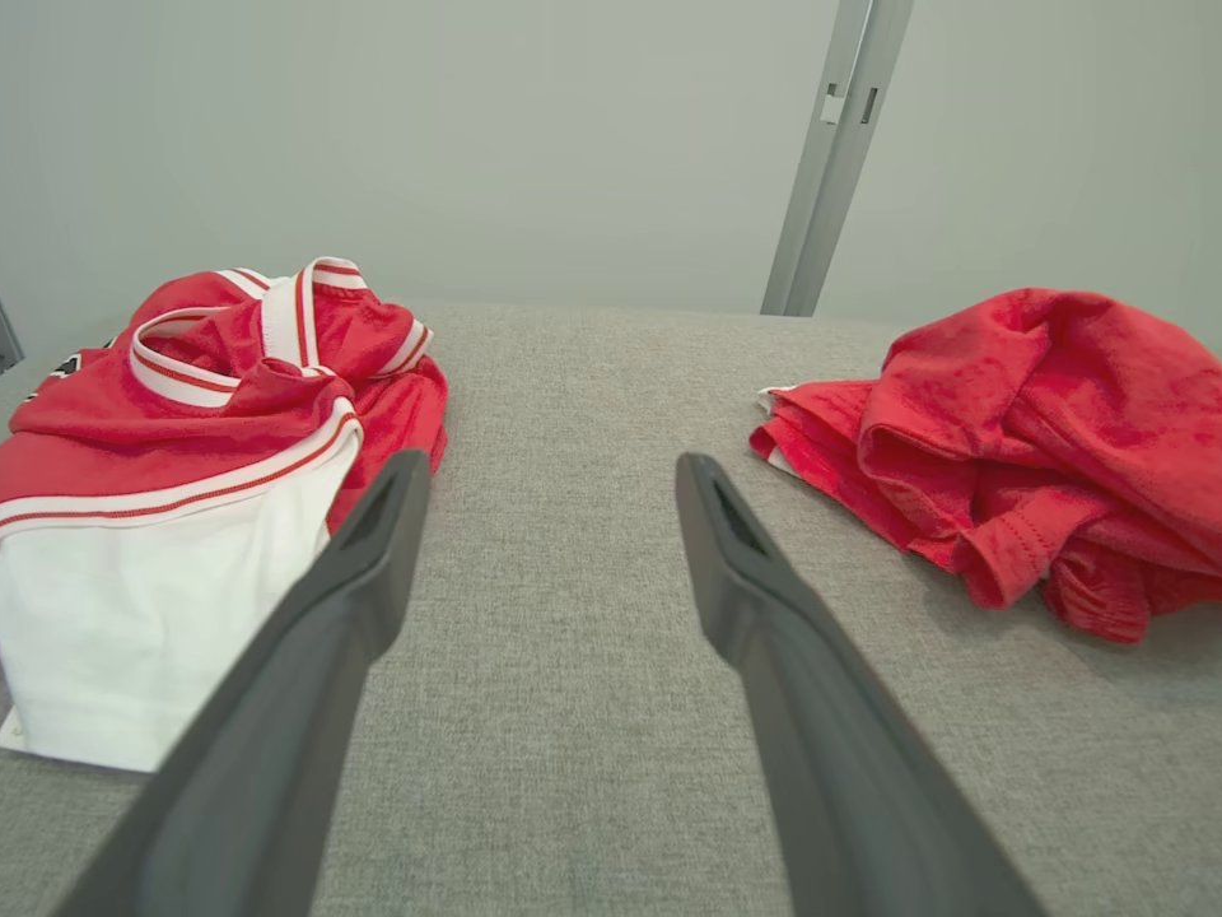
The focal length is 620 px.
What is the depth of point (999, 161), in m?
0.68
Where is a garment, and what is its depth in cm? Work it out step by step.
Location: (205, 437)
Endpoints: (5, 673), (367, 289)
Span in pixels = √((367 − 5)² + (673 − 289)²) = 528 px
Real span ≈ 21.9 cm
Distance from the camera = focal length × real span ÷ span in pixels = 620 × 21.9 ÷ 528 = 25.7 cm
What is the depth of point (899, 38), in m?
0.62
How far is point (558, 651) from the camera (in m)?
0.21
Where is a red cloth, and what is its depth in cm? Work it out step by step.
Location: (1054, 450)
Endpoints: (981, 605), (1174, 325)
Span in pixels = √((1174 − 981)² + (605 − 325)²) = 340 px
Real span ≈ 11.6 cm
Distance from the camera = focal length × real span ÷ span in pixels = 620 × 11.6 ÷ 340 = 21.2 cm
